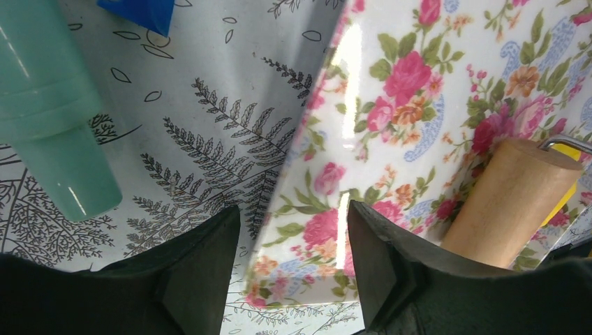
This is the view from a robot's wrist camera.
> Bucketing x into two bins where bin 0 is the right half, which does the rolling pin fall in, column 1 or column 0?
[1] column 1 [2] column 0
[2] column 0
> From the camera's view, which way should the gripper move to reach the teal tube: right or left?
[1] left [2] right
[1] left
> After turning this image 90 degrees to the right, is the teal tube in the bottom or top half?
[1] bottom [2] top
[2] top
> If a printer prints this photo starting from its bottom edge, which of the teal tube or the rolling pin gets printed first?
[1] the rolling pin [2] the teal tube
[1] the rolling pin
> If a fog effect that thickens with distance were added to this image, which of the teal tube or the rolling pin would look more washed out?
[1] the rolling pin [2] the teal tube
[1] the rolling pin
> Do you agree or disagree: the gripper isn't to the left of the rolling pin in the wrist camera image.
[1] disagree [2] agree
[1] disagree
